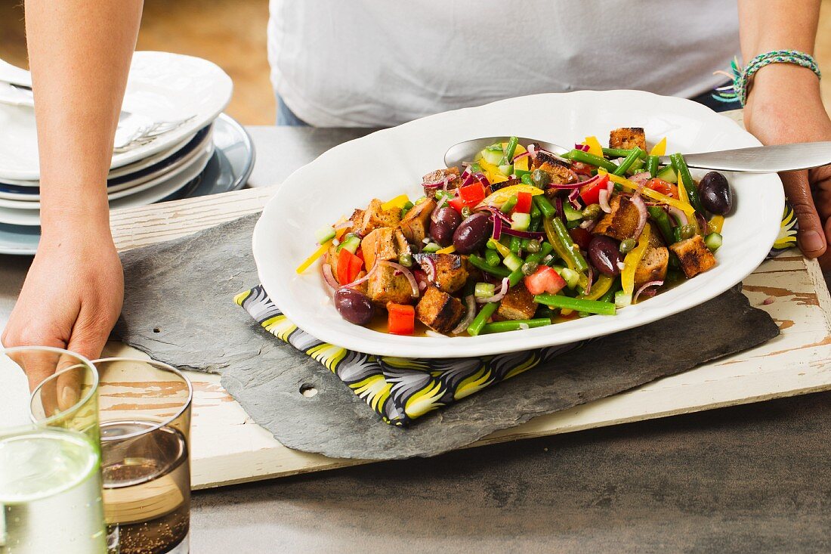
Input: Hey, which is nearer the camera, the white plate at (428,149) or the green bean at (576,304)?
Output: green bean
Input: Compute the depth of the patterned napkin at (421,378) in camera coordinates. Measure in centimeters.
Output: 72.3
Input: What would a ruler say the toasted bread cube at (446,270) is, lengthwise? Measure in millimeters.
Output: 33
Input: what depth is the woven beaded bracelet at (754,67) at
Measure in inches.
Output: 36.7
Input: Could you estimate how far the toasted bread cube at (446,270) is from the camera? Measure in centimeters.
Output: 76.2
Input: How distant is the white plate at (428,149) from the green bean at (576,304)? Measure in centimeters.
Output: 21.9
